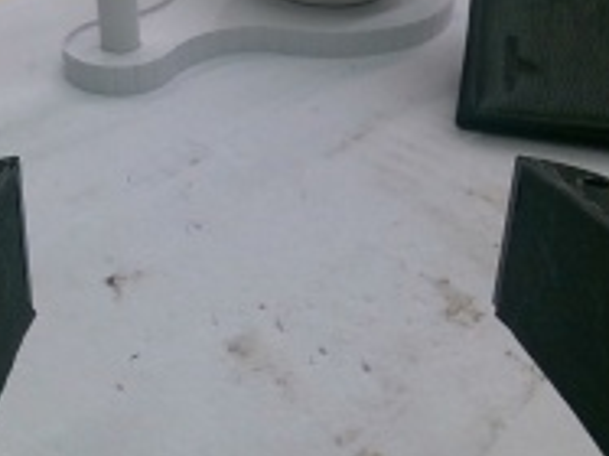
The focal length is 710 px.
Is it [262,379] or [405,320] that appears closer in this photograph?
[262,379]

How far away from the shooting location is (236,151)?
0.303 m

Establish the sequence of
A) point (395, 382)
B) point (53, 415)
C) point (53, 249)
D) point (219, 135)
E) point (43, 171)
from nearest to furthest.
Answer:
point (53, 415) → point (395, 382) → point (53, 249) → point (43, 171) → point (219, 135)

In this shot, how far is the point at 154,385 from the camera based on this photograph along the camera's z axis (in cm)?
20.9

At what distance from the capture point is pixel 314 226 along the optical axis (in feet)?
0.891

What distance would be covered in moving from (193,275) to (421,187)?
10.5cm

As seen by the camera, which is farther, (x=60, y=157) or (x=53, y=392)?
(x=60, y=157)

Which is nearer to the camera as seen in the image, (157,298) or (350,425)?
(350,425)

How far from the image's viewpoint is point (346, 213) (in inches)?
10.98

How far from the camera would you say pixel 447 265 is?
0.263m

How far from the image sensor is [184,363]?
8.54 inches

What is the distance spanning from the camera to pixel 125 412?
20.1 cm

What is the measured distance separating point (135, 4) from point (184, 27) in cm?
3.7

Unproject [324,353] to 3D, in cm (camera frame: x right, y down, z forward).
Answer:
(0.5, 3.9, 22.6)

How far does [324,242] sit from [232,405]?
7.9cm

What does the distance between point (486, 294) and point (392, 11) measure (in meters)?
0.202

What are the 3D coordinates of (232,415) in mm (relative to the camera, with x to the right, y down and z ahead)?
(-21, 54, 205)

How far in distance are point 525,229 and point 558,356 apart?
2.1 centimetres

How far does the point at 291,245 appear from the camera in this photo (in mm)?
262

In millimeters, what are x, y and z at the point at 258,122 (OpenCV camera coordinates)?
(-22, -48, 323)

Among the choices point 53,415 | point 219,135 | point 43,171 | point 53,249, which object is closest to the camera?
point 53,415

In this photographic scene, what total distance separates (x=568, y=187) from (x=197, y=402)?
13.8 cm

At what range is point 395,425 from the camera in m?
0.210
